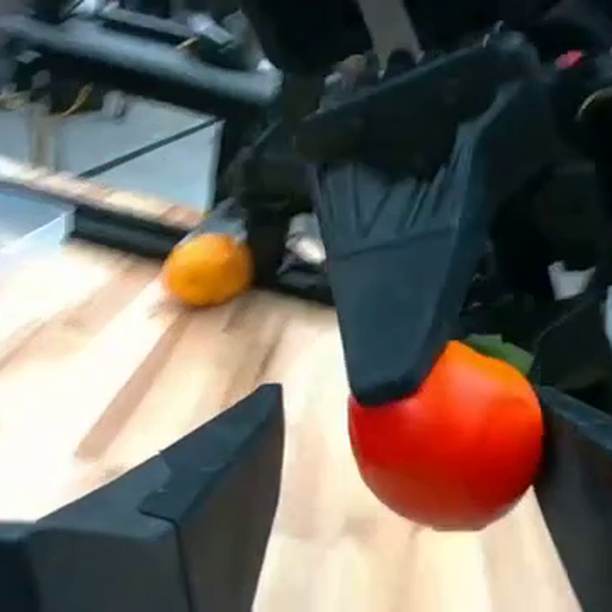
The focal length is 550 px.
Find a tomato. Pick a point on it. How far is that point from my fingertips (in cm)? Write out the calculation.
Where the fingertips would meet: at (406, 407), depth ≈ 11.0 cm
Tomato: at (447, 432), depth ≈ 8.7 cm
Ahead = object depth - fingertip depth = 8.7 - 11.0 = -2.3 cm
Right of the fingertips ≈ 0.5 cm
Down from the fingertips ≈ 0.0 cm
Total distance = √(ahead² + right² + down²) = √((-2.3)² + 0.5² + 0.0²) = 2.4 cm
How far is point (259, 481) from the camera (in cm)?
8.7
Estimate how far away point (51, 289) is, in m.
0.49
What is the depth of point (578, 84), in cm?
15.2
